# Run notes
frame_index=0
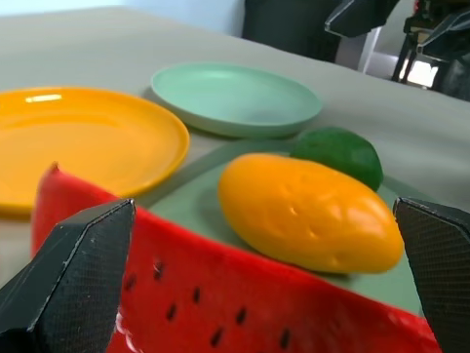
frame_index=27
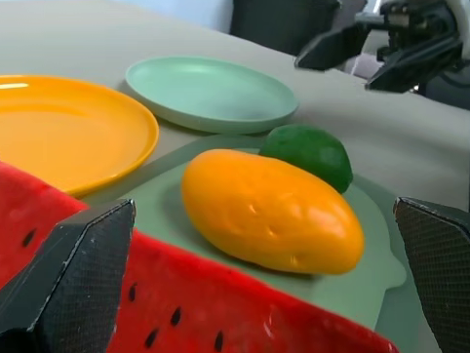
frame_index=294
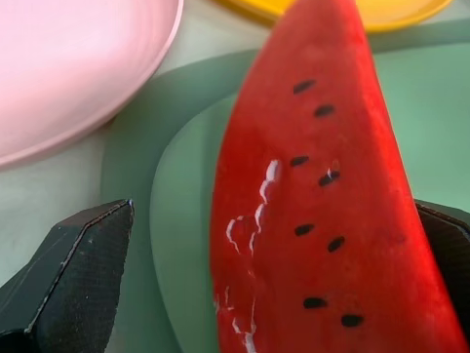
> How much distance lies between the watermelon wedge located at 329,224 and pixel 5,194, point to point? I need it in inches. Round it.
It's about 5 inches.
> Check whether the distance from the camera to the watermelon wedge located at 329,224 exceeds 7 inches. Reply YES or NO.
NO
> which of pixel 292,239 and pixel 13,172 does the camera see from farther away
That's pixel 13,172.
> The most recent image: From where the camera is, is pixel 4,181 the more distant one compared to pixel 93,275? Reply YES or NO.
YES
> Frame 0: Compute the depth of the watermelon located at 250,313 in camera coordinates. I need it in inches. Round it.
I'd estimate 5 inches.
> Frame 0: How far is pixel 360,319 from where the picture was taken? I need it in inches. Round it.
Depth: 4 inches.
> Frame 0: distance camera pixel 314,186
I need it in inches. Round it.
Roughly 9 inches.
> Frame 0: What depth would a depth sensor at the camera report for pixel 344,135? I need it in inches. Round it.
11 inches, roughly.
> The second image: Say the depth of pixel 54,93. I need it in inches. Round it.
Pixel 54,93 sits about 14 inches away.
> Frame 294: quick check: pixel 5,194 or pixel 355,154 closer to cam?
Pixel 355,154, by the look of it.
